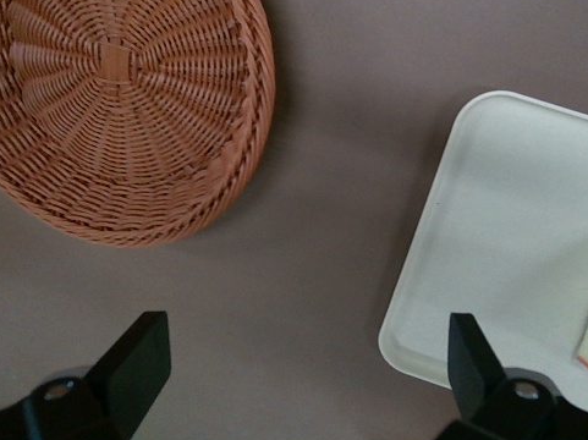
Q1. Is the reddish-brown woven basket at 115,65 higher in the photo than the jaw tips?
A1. Yes.

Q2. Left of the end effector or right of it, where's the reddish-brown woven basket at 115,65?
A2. Left.

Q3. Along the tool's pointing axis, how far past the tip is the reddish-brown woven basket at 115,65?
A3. About 251 mm.

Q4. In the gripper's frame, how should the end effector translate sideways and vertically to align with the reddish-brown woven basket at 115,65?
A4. 180 mm left, 97 mm up.

